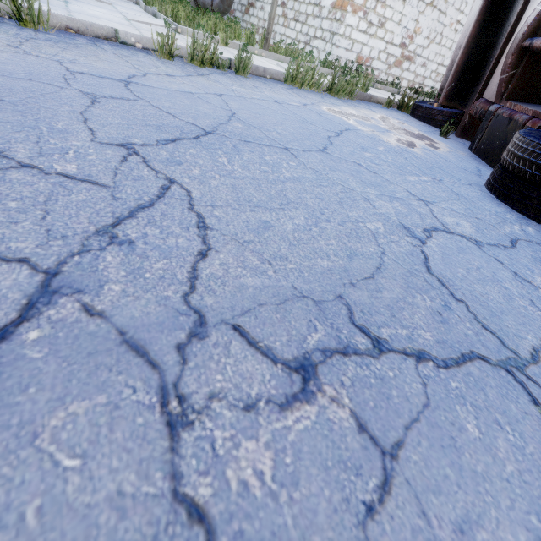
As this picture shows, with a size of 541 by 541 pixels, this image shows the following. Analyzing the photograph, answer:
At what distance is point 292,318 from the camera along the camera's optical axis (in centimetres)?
90

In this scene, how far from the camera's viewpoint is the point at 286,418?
2.19 feet

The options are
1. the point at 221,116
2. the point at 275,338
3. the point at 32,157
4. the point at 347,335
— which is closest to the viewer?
the point at 275,338

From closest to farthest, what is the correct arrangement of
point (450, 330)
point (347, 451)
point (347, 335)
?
point (347, 451), point (347, 335), point (450, 330)

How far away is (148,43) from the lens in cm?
360

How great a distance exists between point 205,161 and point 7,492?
1.55 metres

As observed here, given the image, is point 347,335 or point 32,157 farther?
point 32,157

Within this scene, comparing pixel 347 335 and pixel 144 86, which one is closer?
pixel 347 335

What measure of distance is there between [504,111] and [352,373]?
16.9 ft

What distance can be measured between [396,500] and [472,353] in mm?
647

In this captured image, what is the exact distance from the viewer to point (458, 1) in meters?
9.09

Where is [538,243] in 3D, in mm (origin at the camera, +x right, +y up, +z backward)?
(2046, 204, -2068)

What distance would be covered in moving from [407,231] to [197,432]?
154 centimetres

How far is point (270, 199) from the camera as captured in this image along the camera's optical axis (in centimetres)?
147

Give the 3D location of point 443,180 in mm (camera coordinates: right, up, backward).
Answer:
(1732, 902, -2711)

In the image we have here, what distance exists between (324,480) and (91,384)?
0.56 m

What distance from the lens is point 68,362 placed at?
2.07ft

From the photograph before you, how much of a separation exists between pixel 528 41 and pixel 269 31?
19.5ft

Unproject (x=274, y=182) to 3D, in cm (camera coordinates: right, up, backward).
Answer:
(2, 54, -165)

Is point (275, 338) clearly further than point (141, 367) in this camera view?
Yes

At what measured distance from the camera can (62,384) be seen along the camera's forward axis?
0.60 metres

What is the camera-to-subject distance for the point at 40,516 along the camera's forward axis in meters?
0.45

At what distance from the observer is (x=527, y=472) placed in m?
0.73
